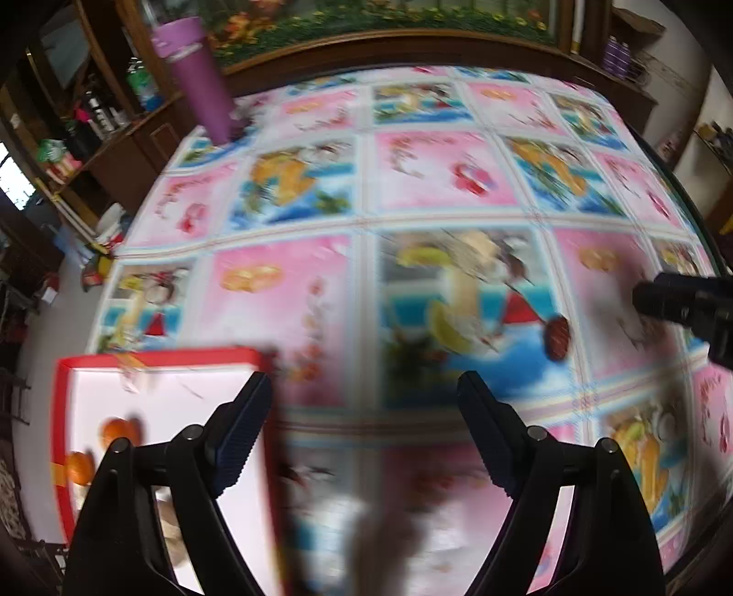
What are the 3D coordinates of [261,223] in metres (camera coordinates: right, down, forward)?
(-0.090, -0.070, 0.232)

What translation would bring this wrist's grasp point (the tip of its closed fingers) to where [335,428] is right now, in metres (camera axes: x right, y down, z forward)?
(-0.016, 0.038, 0.020)

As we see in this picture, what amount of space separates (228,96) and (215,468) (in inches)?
16.79

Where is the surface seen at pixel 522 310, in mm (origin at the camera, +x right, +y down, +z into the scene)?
(105, 5, 165)

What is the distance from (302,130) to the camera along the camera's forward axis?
11.90 inches

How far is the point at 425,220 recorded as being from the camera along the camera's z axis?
0.207m

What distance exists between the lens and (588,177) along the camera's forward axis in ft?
0.702

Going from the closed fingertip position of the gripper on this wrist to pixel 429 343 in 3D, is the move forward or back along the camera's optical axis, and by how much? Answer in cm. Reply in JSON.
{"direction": "forward", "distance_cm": 3.5}

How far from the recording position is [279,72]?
2.620ft

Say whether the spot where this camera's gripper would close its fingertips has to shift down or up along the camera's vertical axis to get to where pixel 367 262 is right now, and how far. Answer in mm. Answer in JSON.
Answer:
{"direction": "up", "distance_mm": 62}

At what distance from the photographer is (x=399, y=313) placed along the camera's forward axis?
0.580 ft

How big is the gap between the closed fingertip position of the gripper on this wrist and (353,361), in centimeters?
3.7

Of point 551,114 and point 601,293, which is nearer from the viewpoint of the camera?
point 601,293

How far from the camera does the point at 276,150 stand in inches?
11.28

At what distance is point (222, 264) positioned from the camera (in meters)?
0.217

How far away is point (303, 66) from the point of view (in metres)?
0.787

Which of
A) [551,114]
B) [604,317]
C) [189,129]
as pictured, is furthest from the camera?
[189,129]

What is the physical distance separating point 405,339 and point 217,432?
0.398 feet

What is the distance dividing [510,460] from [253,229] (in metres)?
0.244

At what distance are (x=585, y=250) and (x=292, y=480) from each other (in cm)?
27.2

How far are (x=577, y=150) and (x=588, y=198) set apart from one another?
0.105 meters

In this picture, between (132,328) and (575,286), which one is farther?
(132,328)

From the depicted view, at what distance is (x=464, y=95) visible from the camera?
0.980ft

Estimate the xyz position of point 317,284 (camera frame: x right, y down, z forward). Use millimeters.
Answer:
(-32, -12, 194)

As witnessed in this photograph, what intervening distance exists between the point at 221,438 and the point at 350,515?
0.102 metres

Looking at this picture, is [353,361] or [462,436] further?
[353,361]

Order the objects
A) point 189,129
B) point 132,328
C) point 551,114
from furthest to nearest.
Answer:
point 189,129, point 551,114, point 132,328
